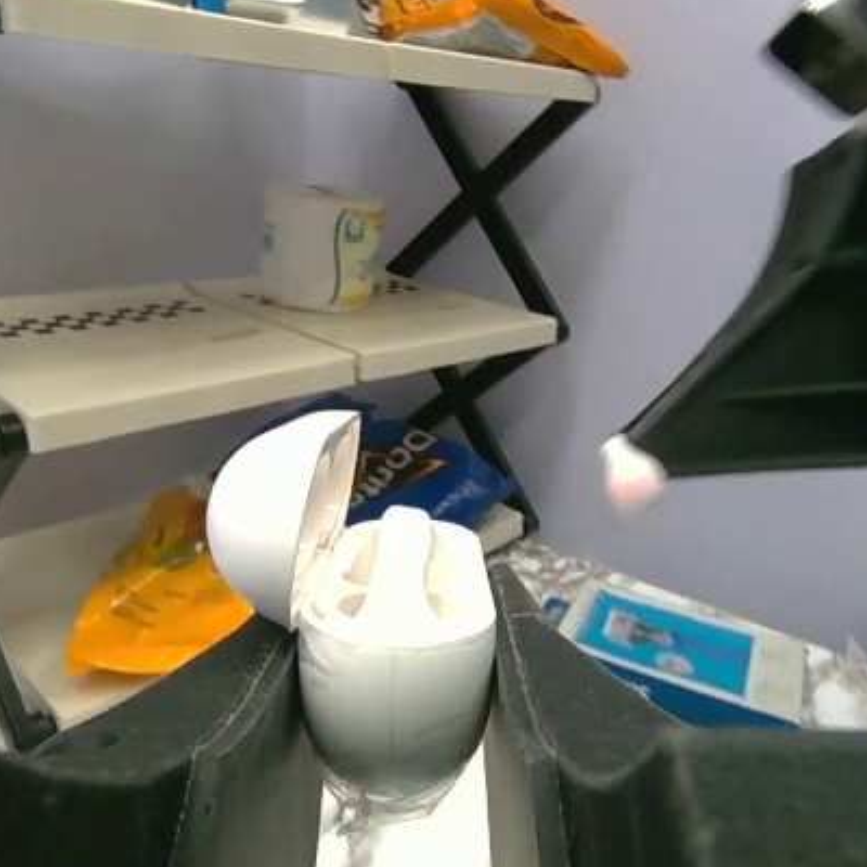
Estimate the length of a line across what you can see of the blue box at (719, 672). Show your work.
Real size ≈ 18.8 cm
Opposite edges: (567, 616), (802, 704)
Apparent size = √((802 - 567)² + (704 - 616)²) = 251 px
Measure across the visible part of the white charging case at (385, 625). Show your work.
Real size ≈ 5.0 cm
Opposite edges: (282, 426), (460, 768)
Apparent size = √((460 - 282)² + (768 - 426)²) = 386 px
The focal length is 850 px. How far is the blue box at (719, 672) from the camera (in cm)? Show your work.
Depth = focal length × real size / apparent size = 850 × 18.8 / 251 = 63.7 cm
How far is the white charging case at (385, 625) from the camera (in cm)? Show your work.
Depth = focal length × real size / apparent size = 850 × 5.0 / 386 = 11.0 cm
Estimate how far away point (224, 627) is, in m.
0.550
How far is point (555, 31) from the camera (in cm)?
62.8
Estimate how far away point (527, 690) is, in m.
0.090
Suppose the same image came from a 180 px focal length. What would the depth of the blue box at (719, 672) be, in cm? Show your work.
Depth = focal length × real size / apparent size = 180 × 18.8 / 251 = 13.5 cm
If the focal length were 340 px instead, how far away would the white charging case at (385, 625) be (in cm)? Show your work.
Depth = focal length × real size / apparent size = 340 × 5.0 / 386 = 4.4 cm
